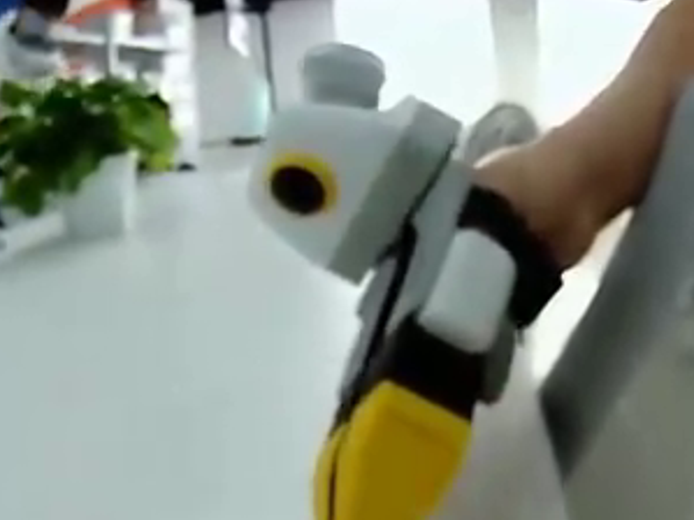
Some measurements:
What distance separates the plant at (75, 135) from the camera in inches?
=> 26.9 in
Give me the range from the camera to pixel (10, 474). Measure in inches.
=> 7.3 in
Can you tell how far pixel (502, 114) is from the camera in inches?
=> 38.8 in
